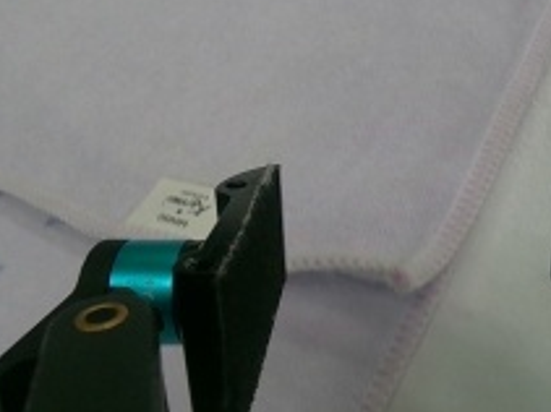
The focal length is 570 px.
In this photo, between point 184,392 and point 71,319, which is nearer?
point 71,319

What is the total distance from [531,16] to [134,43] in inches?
5.92

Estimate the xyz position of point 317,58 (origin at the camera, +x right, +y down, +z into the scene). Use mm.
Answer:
(15, -52, 198)

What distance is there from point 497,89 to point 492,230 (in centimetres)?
5.2

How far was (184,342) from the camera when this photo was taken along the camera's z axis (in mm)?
75

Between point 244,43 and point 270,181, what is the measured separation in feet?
0.42

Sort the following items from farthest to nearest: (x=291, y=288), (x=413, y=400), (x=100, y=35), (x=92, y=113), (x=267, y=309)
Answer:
(x=100, y=35) → (x=92, y=113) → (x=291, y=288) → (x=413, y=400) → (x=267, y=309)

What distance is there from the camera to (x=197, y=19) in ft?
0.76

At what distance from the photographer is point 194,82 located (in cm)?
20.8

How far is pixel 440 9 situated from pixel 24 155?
154mm

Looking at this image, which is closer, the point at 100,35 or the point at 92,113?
the point at 92,113

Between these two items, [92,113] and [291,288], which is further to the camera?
[92,113]

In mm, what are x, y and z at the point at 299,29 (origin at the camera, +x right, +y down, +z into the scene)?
(9, -66, 210)

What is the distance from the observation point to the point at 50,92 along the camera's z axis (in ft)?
0.74

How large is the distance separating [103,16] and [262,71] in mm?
89

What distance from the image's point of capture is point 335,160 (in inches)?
6.67

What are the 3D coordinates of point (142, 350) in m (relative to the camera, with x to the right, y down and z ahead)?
(-0.014, 0.015, 0.063)

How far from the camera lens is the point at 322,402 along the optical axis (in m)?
0.13

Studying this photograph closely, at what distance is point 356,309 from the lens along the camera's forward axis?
0.459ft

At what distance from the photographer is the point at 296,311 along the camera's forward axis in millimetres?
145

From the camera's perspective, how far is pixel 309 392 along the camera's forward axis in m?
0.13

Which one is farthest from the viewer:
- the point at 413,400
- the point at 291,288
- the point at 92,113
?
the point at 92,113

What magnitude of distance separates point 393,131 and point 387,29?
0.05 metres
